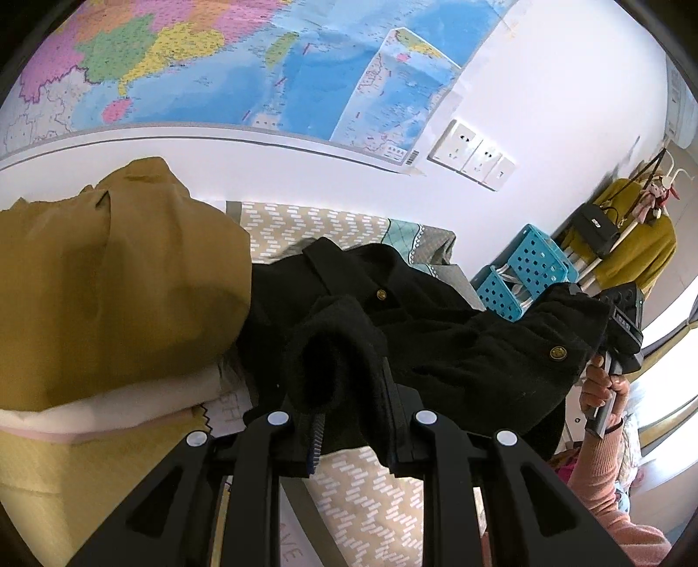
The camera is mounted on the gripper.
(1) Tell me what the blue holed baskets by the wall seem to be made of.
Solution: Plastic
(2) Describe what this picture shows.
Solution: A wide-angle view of a bedroom shows a gripper over a bed with a black garment and a brown one on it, a map on the wall behind, and a person's hand holding another gripper device at the right.
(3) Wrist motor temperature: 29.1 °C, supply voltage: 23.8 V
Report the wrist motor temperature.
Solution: 29.1 °C
(4) is the patterned bed cover @ (371, 493) closer than 100mm to the camera
Solution: no
